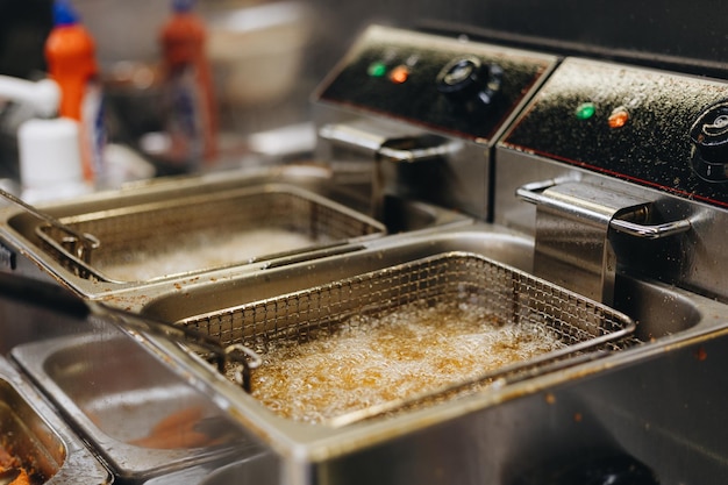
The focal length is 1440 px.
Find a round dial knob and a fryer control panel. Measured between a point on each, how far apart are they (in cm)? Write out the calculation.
Round dial knob: pixel (470, 81), depth ≈ 112.0 cm
Fryer control panel: pixel (435, 81), depth ≈ 118.1 cm
Gap across the image ≈ 2.5 cm
Depth gap = 118.1 - 112.0 = 6.1 cm
Straight-line distance = √(gap across the image² + depth gap²) = √(2.5² + 6.1²) = 6.6 cm
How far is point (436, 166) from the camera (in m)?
1.165
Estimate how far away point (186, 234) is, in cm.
122.1
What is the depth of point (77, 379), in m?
1.025
